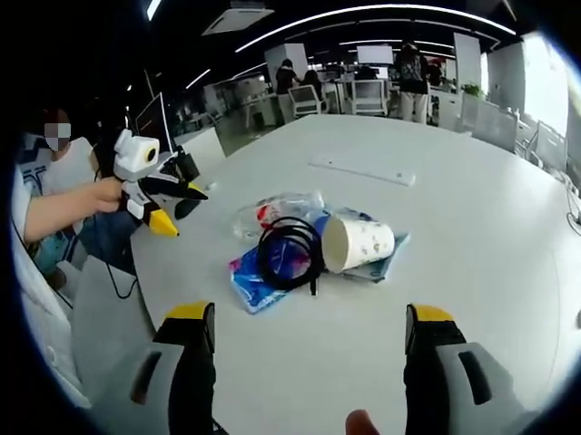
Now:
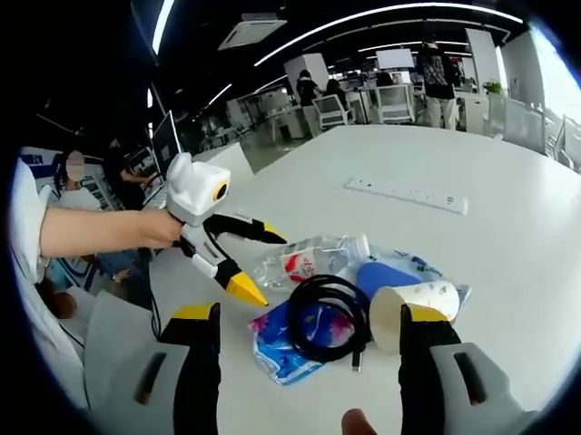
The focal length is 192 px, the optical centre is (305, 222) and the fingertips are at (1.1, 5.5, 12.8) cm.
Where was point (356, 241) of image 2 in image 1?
[313, 196]
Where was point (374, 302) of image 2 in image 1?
[324, 234]
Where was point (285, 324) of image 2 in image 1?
[256, 262]
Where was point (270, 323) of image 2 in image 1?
[243, 263]
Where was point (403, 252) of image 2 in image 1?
[352, 209]
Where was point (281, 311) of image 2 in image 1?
[253, 253]
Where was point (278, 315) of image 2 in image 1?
[250, 256]
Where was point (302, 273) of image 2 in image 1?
[271, 219]
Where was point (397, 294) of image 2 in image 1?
[343, 224]
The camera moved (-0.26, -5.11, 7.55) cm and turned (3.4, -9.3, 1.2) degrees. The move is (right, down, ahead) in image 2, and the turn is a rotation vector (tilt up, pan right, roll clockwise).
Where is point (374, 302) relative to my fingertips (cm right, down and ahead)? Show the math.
Same point in image 1: (324, 234)
Lens distortion: too large to triangulate
Depth ≈ 17.1 cm
Right of the camera ≈ 6.8 cm
Down from the camera ≈ 8.0 cm
From the fingertips = (right, down, depth) - fingertips = (6.8, 8.0, 17.1) - (1.1, 5.5, 12.8) = (5.7, 2.5, 4.3) cm
If I closed now, would that point be between the fingertips? no
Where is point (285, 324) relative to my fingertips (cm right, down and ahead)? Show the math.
Same point in image 1: (256, 262)
Lens distortion: too large to triangulate
Depth ≈ 22.5 cm
Right of the camera ≈ -2.7 cm
Down from the camera ≈ 13.5 cm
From the fingertips = (right, down, depth) - fingertips = (-2.7, 13.5, 22.5) - (1.1, 5.5, 12.8) = (-3.8, 8.0, 9.7) cm
If I closed now, would that point be between the fingertips? no
